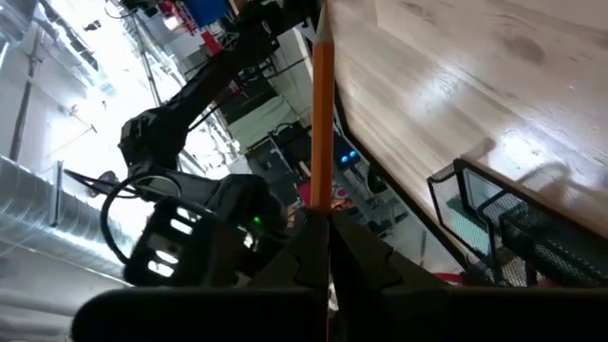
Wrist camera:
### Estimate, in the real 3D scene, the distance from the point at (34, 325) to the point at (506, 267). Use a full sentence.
The direct distance between the point at (34, 325) and the point at (506, 267) works out to 313 cm.

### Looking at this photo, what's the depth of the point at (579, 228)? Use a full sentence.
Measured from the camera, the point at (579, 228) is 29 cm away.

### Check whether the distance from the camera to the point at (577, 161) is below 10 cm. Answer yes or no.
no

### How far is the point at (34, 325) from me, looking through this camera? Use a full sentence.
From where the picture was taken, the point at (34, 325) is about 227 cm away.

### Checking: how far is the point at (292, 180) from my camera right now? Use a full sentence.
The distance from the camera to the point at (292, 180) comes out to 447 cm.

